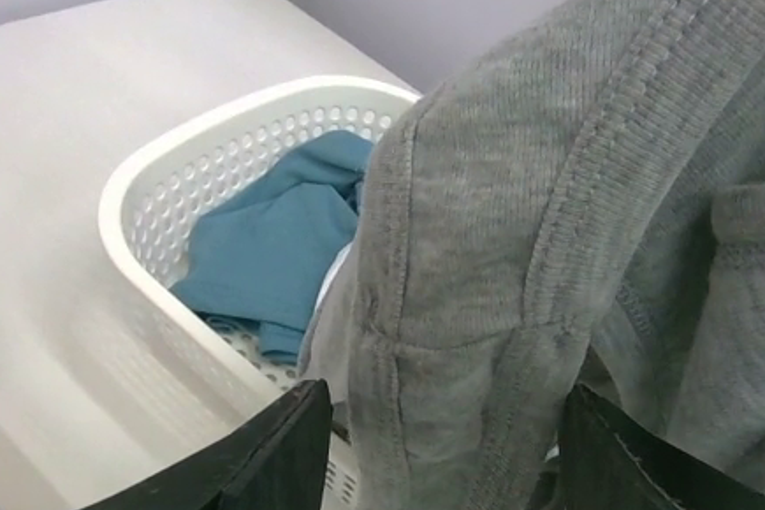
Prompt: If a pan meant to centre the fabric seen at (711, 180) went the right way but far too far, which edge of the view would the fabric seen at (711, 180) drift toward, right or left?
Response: left

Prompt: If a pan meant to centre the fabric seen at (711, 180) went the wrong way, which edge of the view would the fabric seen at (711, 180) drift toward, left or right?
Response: right

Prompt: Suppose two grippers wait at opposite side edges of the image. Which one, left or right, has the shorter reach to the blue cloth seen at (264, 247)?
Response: left

